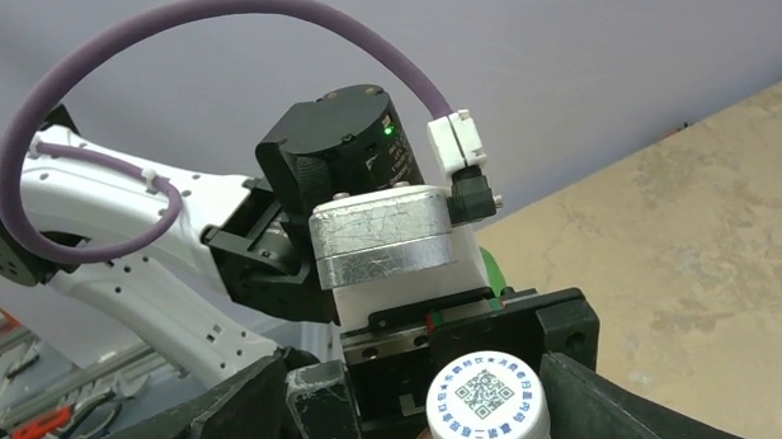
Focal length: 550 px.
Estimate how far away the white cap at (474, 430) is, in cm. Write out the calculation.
Actual size ≈ 2.7 cm
Endpoints: (435, 438), (547, 416)
Apparent size = sqrt((547 - 435)^2 + (438 - 416)^2) = 114 px
Distance from the camera = focal length * actual size / apparent size = 550 * 2.7 / 114 = 13.0 cm
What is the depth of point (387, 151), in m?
0.24
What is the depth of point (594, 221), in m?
0.70
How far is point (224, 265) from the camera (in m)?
0.32
